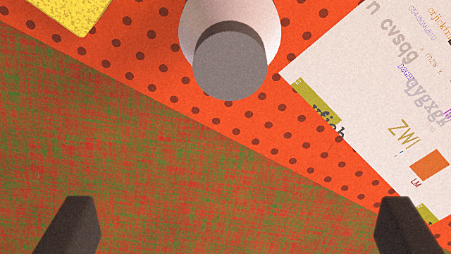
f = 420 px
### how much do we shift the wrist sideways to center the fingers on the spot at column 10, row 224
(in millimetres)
202 millimetres to the left.

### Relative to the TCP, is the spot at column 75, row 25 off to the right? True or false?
False.

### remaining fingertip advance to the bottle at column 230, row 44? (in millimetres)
86 millimetres.

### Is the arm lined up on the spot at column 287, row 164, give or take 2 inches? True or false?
False.

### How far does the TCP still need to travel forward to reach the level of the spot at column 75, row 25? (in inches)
6.6 inches.

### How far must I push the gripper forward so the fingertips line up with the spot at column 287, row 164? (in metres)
0.210 metres.

